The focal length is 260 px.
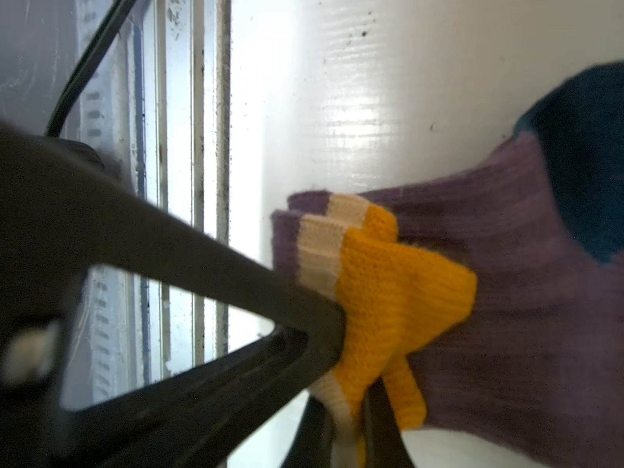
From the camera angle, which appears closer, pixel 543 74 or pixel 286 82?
pixel 543 74

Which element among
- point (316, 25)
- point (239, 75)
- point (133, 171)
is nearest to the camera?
point (316, 25)

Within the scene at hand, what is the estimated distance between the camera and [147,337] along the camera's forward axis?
0.187 meters

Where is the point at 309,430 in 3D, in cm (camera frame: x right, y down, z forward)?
(0.0, 4.5, 6.6)

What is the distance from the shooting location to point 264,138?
129mm

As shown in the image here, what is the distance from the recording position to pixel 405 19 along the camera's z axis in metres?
0.091

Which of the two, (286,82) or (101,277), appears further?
(101,277)

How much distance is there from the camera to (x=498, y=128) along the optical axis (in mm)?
79

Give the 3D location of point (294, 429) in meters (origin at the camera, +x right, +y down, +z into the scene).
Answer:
(-0.008, 0.092, 0.137)

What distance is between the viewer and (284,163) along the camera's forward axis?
125 millimetres

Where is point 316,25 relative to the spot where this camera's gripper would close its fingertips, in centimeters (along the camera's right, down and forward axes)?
(-0.9, -13.1, 1.5)

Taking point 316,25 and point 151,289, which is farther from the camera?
point 151,289

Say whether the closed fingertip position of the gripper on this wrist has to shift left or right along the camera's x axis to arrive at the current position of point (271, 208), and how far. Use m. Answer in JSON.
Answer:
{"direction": "left", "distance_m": 0.030}

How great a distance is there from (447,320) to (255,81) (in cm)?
12.8

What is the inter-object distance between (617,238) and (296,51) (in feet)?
0.428

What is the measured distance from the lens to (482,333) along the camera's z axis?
80 millimetres

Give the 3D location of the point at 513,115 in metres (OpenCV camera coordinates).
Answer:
(0.065, -0.036, 0.076)

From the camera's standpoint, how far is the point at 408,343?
77mm

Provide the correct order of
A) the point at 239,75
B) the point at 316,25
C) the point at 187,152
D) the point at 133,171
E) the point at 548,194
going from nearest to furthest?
1. the point at 548,194
2. the point at 316,25
3. the point at 239,75
4. the point at 187,152
5. the point at 133,171

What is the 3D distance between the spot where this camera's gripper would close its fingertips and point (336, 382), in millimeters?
25

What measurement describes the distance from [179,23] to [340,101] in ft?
0.350

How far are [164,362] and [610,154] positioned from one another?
23.1cm

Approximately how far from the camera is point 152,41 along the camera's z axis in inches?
6.28

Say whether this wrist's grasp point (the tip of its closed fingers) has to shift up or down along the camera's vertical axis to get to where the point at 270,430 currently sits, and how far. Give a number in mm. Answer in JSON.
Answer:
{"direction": "down", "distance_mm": 49}

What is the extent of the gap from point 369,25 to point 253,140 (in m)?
0.070

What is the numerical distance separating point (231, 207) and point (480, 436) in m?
0.141

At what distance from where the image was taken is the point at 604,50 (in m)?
0.063
